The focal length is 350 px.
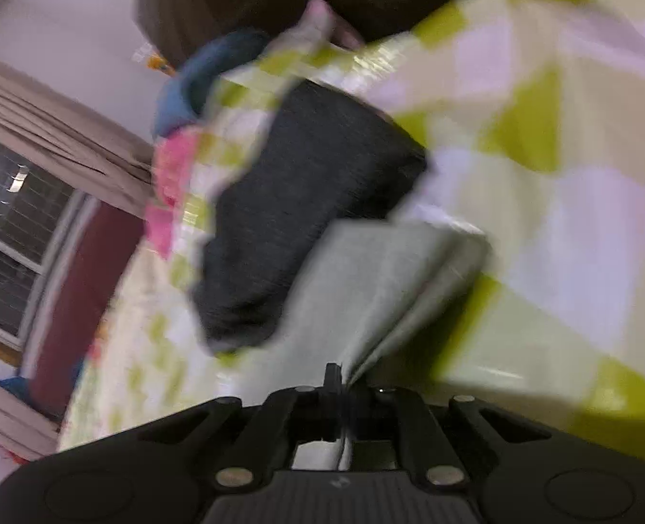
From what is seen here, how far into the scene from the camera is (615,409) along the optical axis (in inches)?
3.04

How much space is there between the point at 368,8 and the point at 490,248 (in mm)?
523

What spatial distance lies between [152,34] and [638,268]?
1445 millimetres

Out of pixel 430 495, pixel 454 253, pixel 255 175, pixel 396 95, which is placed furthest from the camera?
pixel 255 175

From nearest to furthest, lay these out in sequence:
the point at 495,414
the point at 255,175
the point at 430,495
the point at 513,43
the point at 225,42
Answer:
1. the point at 430,495
2. the point at 495,414
3. the point at 513,43
4. the point at 255,175
5. the point at 225,42

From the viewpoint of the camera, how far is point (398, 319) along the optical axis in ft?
0.405

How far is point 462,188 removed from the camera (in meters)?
0.175

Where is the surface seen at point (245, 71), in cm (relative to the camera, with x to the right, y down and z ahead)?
(-13.0, -31.9, 52.7)

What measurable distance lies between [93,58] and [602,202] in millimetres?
2537

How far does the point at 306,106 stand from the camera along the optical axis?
0.328 meters

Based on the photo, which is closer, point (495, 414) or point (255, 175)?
point (495, 414)

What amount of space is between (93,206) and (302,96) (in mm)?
2120

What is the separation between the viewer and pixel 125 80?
1803mm

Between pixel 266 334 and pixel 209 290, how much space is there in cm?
7.5

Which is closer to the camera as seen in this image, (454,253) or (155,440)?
(155,440)

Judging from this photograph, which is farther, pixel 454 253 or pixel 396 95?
pixel 396 95

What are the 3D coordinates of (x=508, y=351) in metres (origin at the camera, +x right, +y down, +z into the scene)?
(0.067, 0.031, 0.115)

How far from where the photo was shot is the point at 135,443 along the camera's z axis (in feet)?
0.194

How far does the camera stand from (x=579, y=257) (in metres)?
0.106

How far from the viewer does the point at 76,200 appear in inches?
75.13

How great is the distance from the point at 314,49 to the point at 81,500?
603 mm

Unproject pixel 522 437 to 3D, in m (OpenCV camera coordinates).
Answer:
(0.045, 0.039, 0.064)

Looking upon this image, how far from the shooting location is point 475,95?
0.190m
